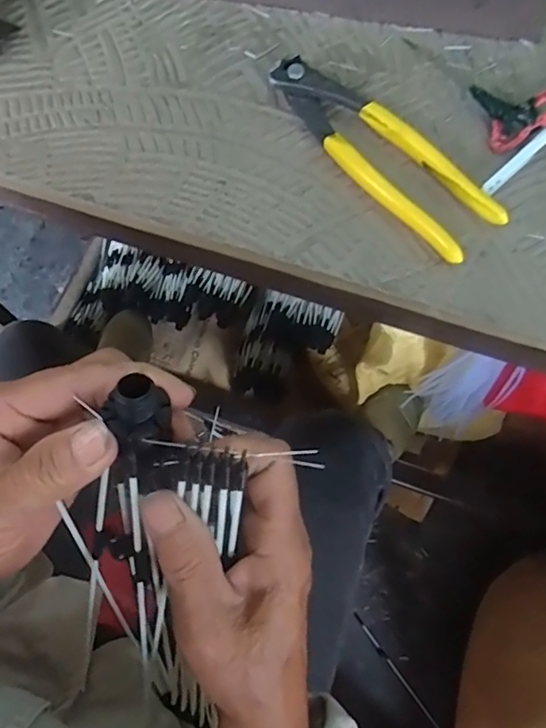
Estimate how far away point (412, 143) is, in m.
0.311
